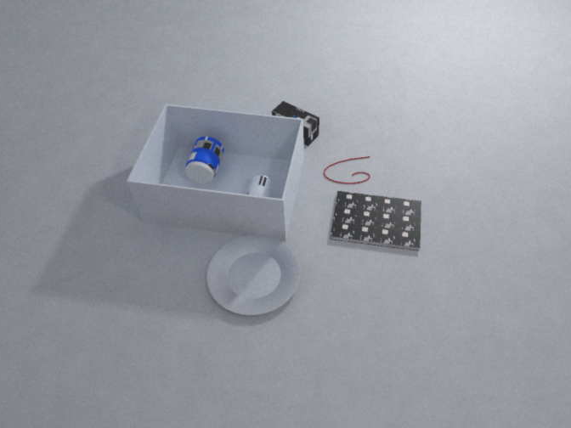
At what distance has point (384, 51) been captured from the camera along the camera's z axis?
1.878 meters

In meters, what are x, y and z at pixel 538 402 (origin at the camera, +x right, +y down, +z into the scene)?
(0.549, 0.410, 1.071)

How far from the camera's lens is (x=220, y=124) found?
4.836 feet

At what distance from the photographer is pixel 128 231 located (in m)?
1.394

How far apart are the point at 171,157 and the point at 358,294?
27.83 inches

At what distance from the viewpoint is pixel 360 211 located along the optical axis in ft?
4.562

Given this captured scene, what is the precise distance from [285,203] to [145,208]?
0.384 metres

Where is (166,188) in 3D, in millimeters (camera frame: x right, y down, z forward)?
(-297, -65, 1270)

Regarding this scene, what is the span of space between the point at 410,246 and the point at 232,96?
0.826m

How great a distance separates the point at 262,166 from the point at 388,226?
0.427 m

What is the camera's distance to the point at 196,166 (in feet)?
4.680

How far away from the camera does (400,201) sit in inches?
55.45

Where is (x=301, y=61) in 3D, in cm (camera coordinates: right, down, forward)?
(5.8, -56.2, 185.1)

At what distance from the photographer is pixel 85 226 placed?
55.51 inches

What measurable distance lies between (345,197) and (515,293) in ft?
1.671

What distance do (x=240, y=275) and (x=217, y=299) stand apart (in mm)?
88

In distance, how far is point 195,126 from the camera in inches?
59.13

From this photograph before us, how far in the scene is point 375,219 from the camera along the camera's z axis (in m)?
1.372
